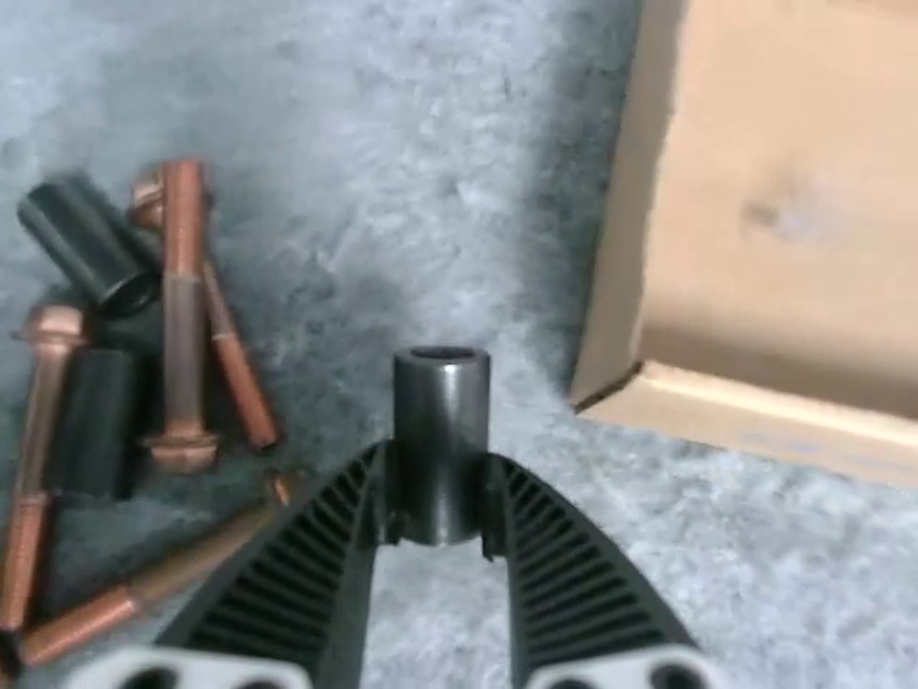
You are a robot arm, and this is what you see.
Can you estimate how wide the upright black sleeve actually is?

2cm

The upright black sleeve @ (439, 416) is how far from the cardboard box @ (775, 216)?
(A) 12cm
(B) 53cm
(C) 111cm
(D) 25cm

A

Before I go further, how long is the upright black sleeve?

4cm

